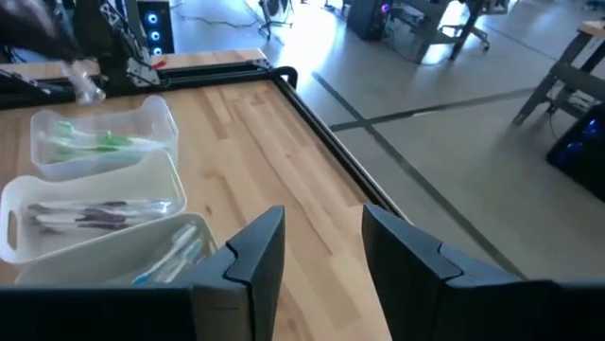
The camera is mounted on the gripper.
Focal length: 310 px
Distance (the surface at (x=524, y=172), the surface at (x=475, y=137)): 0.41 metres
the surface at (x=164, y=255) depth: 0.37 metres
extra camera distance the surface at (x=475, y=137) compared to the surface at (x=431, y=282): 2.33 metres
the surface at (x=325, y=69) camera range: 2.81 metres
